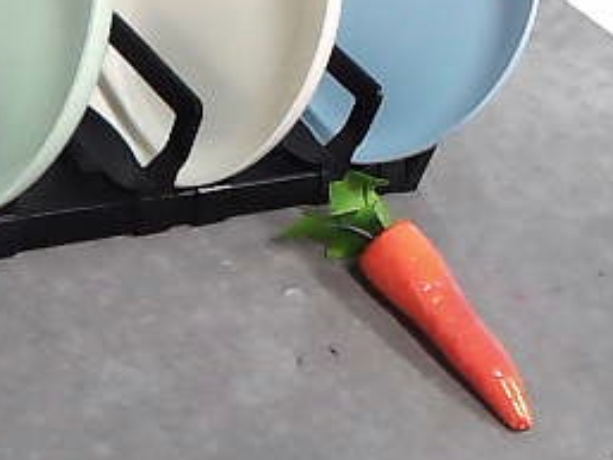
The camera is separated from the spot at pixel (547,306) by 69.4 cm.
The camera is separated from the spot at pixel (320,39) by 55.5 cm.
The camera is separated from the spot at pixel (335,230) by 66.1 cm.
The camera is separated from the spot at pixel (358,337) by 60.1 cm.
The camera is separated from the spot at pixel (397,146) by 70.1 cm.
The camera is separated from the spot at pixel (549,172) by 84.8 cm.
